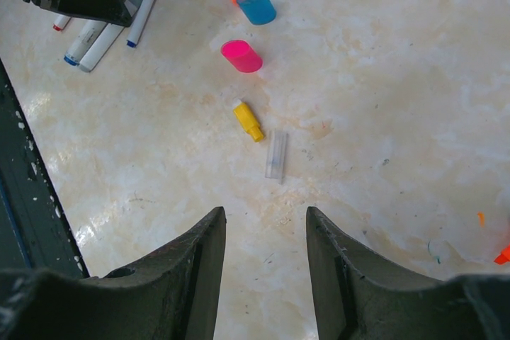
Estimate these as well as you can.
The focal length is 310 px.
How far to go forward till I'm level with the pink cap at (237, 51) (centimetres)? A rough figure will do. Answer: 16 cm
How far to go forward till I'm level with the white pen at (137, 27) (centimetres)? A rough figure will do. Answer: 24 cm
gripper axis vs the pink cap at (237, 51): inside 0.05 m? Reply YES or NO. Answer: YES
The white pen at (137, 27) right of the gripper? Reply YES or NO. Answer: NO
